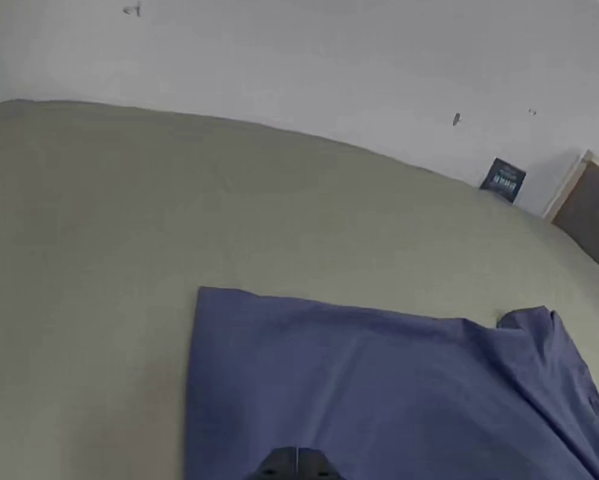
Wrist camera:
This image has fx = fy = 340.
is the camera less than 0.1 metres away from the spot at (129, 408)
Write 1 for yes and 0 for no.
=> 0
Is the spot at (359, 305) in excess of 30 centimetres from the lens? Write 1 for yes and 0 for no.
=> 1
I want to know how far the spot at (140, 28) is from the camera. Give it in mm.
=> Somewhere near 745 millimetres.
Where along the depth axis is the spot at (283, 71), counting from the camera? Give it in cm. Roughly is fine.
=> Its depth is about 87 centimetres.
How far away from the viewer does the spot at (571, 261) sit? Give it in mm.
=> Its depth is about 814 millimetres.
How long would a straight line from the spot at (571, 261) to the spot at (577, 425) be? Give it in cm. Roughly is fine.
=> approx 73 centimetres
